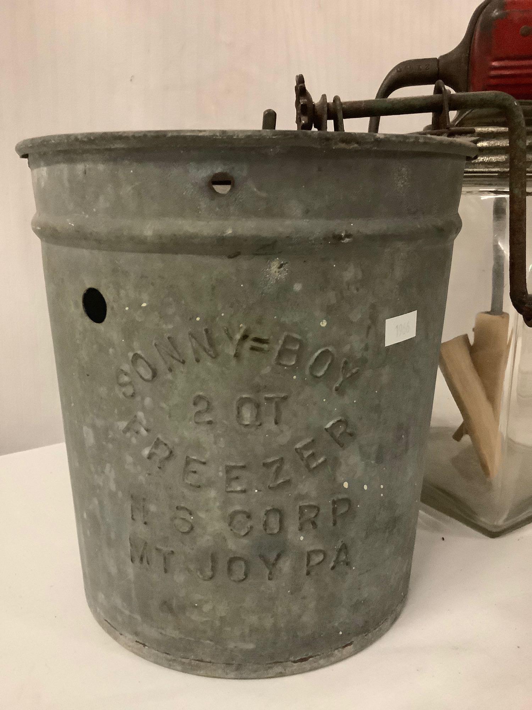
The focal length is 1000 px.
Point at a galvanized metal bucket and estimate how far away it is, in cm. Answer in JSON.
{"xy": [247, 382], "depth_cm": 48.3}
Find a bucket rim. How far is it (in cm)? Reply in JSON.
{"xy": [242, 140], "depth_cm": 44.0}
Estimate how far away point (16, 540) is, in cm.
67.2
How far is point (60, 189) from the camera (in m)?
0.491
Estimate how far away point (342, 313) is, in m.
0.484
